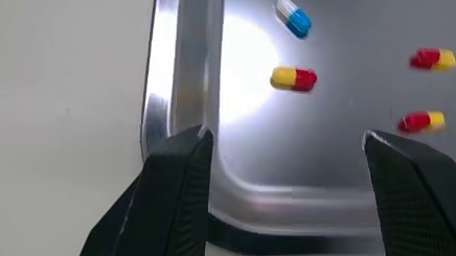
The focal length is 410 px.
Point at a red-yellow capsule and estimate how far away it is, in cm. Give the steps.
Position in the image: (424, 120)
Opposite edges: (399, 124), (444, 118)
Apparent span = sqrt((444 - 399)^2 + (124 - 118)^2) = 45 px
Actual span ≈ 2.2 cm
Distance = focal length * actual span / apparent span = 410 * 2.2 / 45 = 20.0 cm
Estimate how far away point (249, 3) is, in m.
0.20
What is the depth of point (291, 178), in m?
0.18
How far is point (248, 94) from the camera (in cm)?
18.5
